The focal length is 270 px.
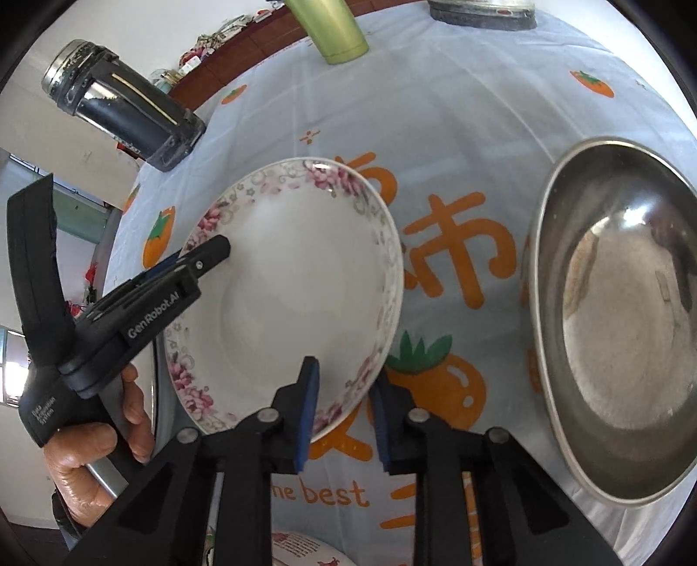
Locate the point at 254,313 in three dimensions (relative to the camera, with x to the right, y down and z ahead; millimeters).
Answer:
(-55, 10, 166)

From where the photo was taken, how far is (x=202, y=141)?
1.019 feet

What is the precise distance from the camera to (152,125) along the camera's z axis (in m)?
0.256

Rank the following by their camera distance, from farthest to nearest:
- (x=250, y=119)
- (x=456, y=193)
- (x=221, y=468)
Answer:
(x=250, y=119), (x=456, y=193), (x=221, y=468)

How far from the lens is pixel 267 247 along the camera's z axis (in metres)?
0.173

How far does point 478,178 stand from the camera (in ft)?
0.413

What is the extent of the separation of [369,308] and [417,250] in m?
0.039

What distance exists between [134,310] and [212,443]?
6.7cm

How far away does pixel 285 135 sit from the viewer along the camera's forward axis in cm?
21.3

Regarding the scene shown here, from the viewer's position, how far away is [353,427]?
4.87 inches

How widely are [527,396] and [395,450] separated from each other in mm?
72

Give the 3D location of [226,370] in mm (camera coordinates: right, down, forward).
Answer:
(-76, 48, 163)

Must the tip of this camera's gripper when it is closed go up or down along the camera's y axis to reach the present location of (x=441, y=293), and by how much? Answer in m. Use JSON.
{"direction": "up", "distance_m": 0.039}

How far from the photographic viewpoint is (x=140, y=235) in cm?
32.7

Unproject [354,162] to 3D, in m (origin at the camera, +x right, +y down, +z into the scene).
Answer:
(0.010, -0.093, 0.167)

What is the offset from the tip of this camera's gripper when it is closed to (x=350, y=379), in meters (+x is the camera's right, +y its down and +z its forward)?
(0.003, 0.002, -0.005)

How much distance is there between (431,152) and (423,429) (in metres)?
0.153

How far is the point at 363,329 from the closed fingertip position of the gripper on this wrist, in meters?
0.024

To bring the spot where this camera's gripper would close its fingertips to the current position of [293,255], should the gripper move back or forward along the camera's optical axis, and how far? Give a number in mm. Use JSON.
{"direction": "forward", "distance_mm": 33}

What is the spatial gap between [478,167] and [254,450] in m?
0.170

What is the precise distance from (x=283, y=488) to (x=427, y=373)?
111mm

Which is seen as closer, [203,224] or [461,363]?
[461,363]

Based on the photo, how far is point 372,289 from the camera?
0.131 m

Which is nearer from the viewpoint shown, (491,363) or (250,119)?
(491,363)

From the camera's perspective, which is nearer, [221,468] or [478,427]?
[221,468]

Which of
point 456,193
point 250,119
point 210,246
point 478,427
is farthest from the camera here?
point 250,119

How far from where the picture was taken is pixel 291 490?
12.8cm
